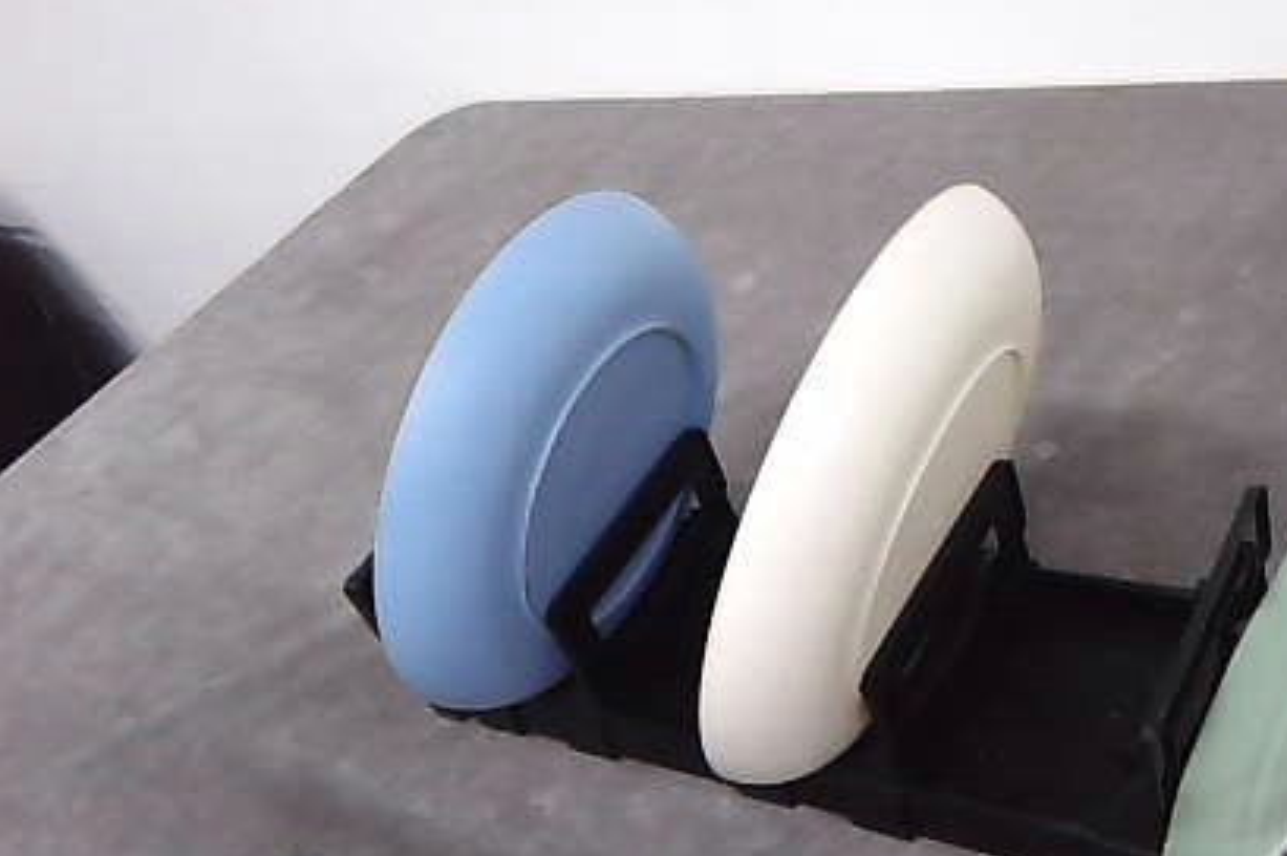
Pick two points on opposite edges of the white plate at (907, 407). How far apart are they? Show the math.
Physical size ~ 18.0 cm
Edge pixels: (718, 770), (1011, 216)
Size in pixels = sqrt((1011 - 718)**2 + (770 - 216)**2) = 627 px
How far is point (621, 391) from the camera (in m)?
0.49
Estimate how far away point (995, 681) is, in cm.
50.5
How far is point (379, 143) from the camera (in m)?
1.17
